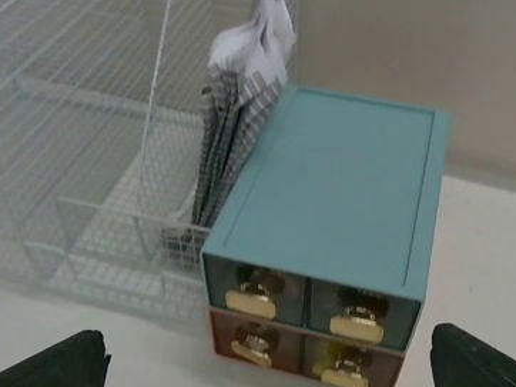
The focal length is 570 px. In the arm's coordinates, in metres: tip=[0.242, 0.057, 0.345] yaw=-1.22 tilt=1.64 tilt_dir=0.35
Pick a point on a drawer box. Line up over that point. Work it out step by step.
Drawer box: pixel (328, 212)
Spot straight below the gripper: below the image
Gap right in the image: about 0.043 m
Gap up in the image: about 0.244 m
Image right, in the arm's axes = (cos(yaw), sin(yaw)) = (cos(-1.22), sin(-1.22)) = (0.344, -0.939)
Image up, in the arm's axes = (-sin(yaw), cos(yaw)) = (0.939, 0.344)
Move = gap right * image right + gap up * image up = 0.043 * (0.344, -0.939) + 0.244 * (0.939, 0.344) = (0.244, 0.044) m
Target = tip + move = (0.242, 0.057) + (0.244, 0.044) = (0.486, 0.101) m
Distance to move = sqrt(0.244^2 + 0.044^2) = 0.248 m
Lined up already (within 0.02 m)? 0.248 >= 0.02, so no
